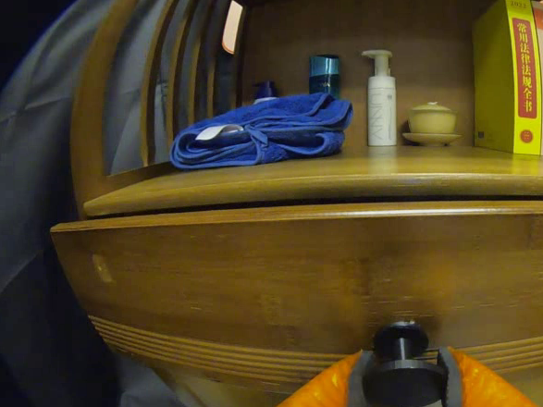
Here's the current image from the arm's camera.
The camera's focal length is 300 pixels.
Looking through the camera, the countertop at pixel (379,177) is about 0.158 meters away.
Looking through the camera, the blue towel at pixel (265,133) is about 0.298 meters away.
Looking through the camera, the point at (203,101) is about 0.471 meters away.
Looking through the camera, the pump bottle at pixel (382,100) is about 0.445 meters away.
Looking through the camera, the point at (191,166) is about 0.342 meters away.
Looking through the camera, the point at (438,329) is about 0.121 meters away.
